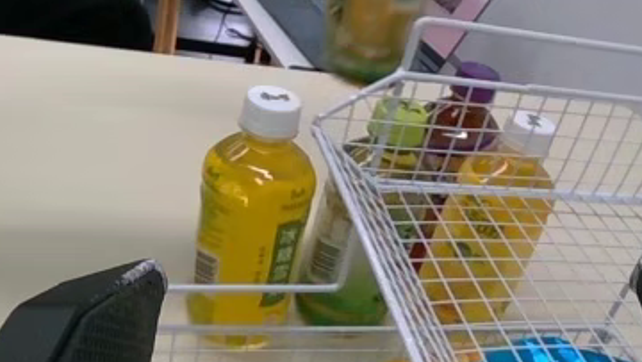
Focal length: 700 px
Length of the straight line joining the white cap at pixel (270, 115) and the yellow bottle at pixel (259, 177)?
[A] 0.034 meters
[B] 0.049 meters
A

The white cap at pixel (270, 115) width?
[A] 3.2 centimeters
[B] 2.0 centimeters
A

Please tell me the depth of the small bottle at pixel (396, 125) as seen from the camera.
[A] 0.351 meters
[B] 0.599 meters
A

